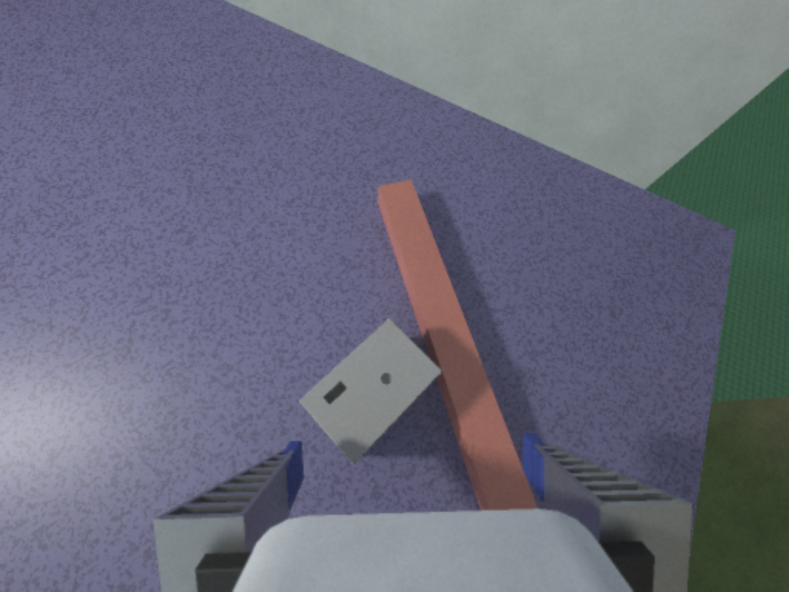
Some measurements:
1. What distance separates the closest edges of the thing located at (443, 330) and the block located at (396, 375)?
About 0.8 centimeters.
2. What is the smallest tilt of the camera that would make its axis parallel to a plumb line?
About 22 degrees.
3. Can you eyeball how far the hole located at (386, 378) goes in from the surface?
About 0.4 centimeters.
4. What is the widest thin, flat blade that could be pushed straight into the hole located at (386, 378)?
About 0.6 centimeters.
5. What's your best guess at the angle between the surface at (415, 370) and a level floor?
About 0 degrees.
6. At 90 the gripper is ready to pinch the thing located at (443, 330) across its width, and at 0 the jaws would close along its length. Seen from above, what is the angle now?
About 75 degrees.
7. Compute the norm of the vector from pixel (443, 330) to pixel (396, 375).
About 5.6 centimeters.
